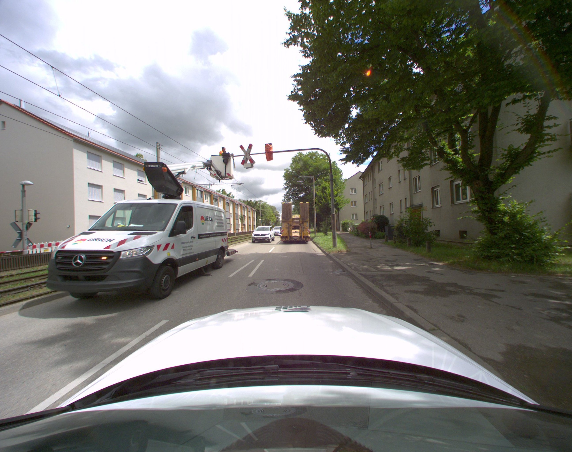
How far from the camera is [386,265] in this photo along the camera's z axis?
23.7 ft

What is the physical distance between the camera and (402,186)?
1819 cm

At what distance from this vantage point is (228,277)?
6412 millimetres

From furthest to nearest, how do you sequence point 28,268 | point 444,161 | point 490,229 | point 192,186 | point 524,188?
point 192,186 > point 28,268 > point 524,188 > point 444,161 > point 490,229

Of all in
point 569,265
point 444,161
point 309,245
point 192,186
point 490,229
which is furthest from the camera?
point 192,186

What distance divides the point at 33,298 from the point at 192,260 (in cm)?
358

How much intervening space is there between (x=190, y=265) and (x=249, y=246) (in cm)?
1053

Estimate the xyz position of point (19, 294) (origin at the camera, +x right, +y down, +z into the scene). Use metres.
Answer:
(-7.15, 1.83, 5.66)

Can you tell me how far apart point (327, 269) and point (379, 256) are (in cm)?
297

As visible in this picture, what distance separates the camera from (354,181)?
4394 cm

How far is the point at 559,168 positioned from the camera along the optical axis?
798 centimetres

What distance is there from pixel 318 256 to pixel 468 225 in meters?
7.21

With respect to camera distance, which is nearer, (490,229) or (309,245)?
(490,229)

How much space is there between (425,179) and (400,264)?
9.55 meters

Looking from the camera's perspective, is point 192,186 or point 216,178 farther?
point 192,186

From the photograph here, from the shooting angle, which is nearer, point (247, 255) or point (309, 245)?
point (247, 255)

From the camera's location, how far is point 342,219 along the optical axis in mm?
44239

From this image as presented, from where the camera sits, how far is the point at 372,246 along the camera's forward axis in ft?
40.4

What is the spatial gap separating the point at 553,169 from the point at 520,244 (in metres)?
4.69

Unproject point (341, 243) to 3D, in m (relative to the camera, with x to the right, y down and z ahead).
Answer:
(3.39, 1.22, 14.08)

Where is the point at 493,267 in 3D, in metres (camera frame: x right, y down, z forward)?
(5.43, 1.11, 5.71)

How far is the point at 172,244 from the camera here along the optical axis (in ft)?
16.6

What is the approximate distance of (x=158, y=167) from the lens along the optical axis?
17.8ft
